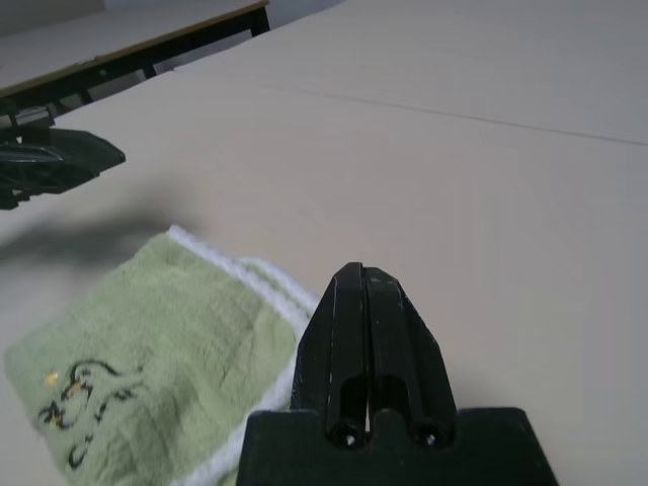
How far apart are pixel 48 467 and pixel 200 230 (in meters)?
0.169

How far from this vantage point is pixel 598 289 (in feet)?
0.673

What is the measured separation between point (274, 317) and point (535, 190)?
208mm

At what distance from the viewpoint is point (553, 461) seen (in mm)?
149

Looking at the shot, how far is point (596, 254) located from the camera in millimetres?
223

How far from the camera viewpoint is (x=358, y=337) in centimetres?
8.7

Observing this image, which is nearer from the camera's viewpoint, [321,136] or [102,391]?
[102,391]

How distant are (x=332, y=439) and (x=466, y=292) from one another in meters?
0.174

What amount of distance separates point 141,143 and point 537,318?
43.7 centimetres

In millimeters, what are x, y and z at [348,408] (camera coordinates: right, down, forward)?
(6, 31, 76)

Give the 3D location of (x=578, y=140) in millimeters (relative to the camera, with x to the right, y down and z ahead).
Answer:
(210, -84, 317)

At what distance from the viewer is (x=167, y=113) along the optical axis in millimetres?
523

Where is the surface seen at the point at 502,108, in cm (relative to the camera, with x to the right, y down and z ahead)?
(17.8, -13.1, 38.2)

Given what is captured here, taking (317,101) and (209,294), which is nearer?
(209,294)

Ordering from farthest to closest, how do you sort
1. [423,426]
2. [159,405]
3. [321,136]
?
[321,136] → [159,405] → [423,426]

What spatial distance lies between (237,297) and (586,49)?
52.0 cm

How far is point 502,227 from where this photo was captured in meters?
0.253

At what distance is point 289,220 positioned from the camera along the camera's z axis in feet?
0.968

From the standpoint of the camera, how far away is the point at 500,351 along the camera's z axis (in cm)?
18.7

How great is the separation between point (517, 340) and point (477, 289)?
3.7 cm

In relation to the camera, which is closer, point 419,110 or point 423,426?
point 423,426

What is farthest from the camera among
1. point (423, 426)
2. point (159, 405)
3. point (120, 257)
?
point (120, 257)

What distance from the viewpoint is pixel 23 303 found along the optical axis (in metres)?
0.271
